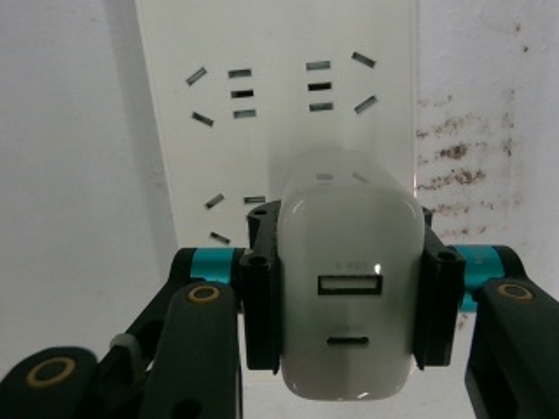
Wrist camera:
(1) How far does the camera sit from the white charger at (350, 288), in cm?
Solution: 8.2 centimeters
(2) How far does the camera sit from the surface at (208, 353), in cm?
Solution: 5.7 centimeters
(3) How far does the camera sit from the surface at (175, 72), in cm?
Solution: 12.5 centimeters
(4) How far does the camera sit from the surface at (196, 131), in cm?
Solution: 13.0 centimeters
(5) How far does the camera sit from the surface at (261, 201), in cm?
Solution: 13.3 centimeters
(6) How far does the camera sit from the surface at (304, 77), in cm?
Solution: 12.1 centimeters
